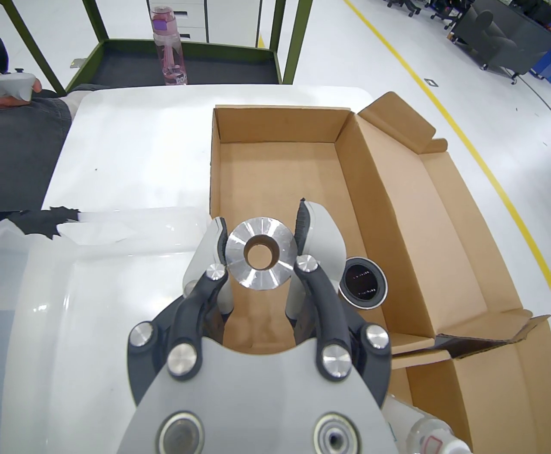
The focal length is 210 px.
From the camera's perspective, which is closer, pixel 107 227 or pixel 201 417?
pixel 201 417

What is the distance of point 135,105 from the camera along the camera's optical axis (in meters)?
0.37

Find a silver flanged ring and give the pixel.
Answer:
(260, 280)

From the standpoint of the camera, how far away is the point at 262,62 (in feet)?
2.59

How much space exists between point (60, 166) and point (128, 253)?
0.20 m

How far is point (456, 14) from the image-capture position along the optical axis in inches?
102.33

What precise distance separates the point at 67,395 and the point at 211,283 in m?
0.27

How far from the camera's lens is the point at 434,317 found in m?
0.19

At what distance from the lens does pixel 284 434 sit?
0.04 metres

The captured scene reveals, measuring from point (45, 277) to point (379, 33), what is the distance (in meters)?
3.22

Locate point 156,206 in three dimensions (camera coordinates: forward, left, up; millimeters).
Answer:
(292, 163, 16)

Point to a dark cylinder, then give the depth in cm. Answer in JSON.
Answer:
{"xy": [363, 282], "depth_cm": 20.7}

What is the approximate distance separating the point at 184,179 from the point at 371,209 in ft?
0.91

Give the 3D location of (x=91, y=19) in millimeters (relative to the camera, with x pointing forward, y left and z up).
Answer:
(625, 615, 687)

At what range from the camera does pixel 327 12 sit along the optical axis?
86.78 inches

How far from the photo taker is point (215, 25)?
4.707 ft

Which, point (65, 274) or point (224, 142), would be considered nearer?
point (65, 274)

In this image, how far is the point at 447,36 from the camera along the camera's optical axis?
8.246ft

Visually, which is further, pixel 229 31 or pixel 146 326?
pixel 229 31
